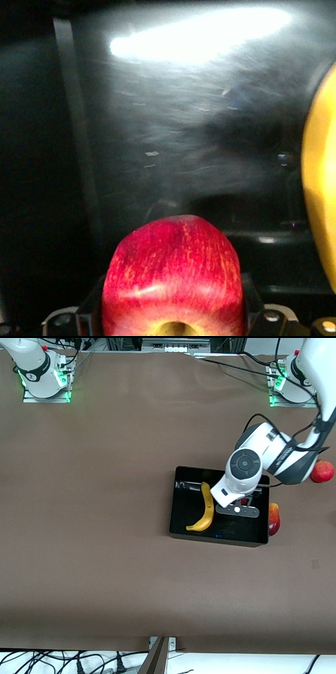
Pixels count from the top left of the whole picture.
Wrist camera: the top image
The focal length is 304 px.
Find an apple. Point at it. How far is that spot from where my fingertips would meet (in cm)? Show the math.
Where the fingertips would meet: pixel (178, 287), depth ≈ 16.4 cm
Apple: pixel (173, 283), depth ≈ 12.2 cm
Ahead = object depth - fingertip depth = 12.2 - 16.4 = -4.2 cm
Right of the fingertips ≈ 0.1 cm
Down from the fingertips ≈ -1.8 cm
Distance = sqrt(ahead^2 + right^2 + down^2) = sqrt((-4.2)^2 + 0.1^2 + (-1.8)^2) = 4.6 cm
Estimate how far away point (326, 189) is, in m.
0.179
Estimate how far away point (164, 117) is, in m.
0.216
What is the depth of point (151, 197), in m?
0.237
